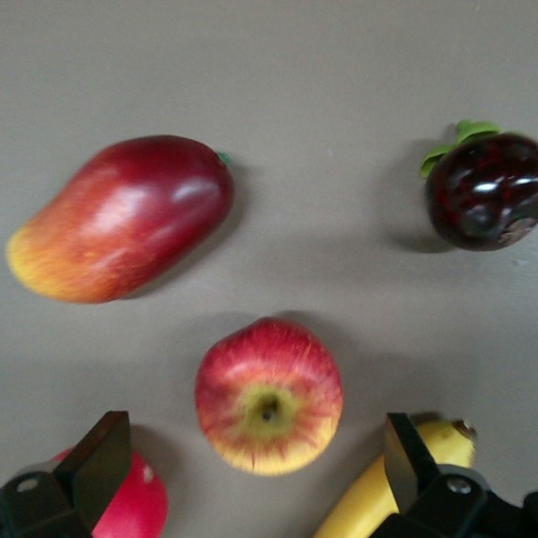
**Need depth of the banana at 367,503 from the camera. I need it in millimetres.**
That's 229 millimetres.

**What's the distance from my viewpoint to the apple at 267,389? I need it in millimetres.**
Close to 195 millimetres.

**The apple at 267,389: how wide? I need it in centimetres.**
Just about 6.9 centimetres.

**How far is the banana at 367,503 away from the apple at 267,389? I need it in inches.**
Just about 3.7 inches.

